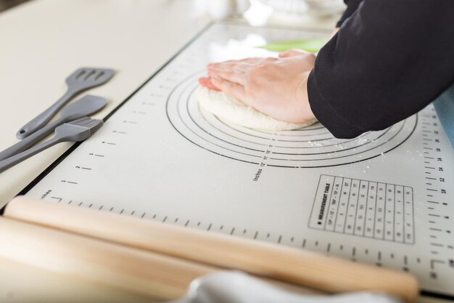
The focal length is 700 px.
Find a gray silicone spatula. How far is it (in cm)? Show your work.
Position in the image: (72, 90)
Opposite edges: (17, 137), (106, 68)
Span in pixels = sqrt((106 - 17)**2 + (137 - 68)**2) = 113 px
Real span ~ 14.0 cm
Distance = focal length * real span / span in pixels = 700 * 14.0 / 113 = 86.7 cm
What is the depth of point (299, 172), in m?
0.701
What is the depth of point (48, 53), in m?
0.979
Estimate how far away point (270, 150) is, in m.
0.740
